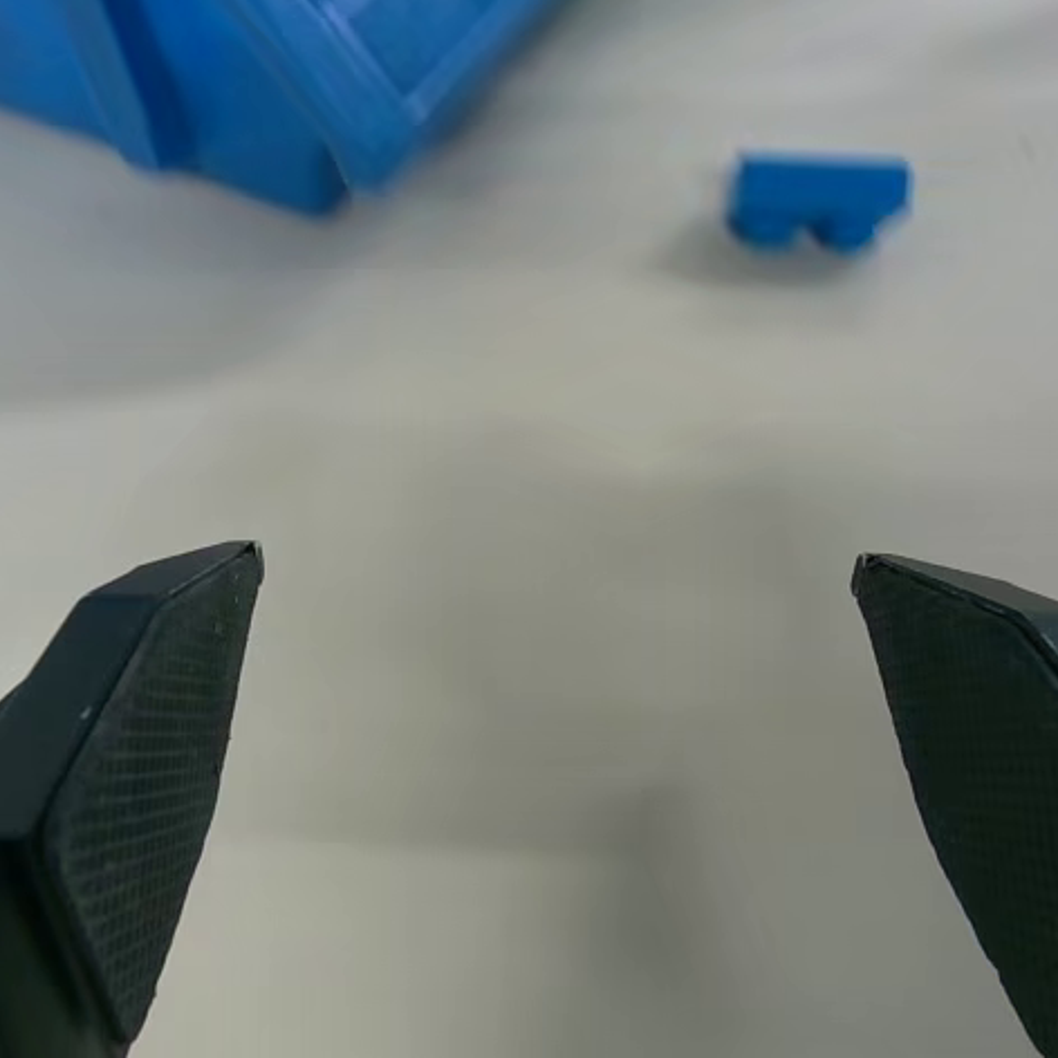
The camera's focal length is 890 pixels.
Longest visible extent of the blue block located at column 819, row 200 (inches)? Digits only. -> 1.2
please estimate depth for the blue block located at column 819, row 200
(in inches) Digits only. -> 6.4
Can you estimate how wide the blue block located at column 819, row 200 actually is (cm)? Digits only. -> 1.8
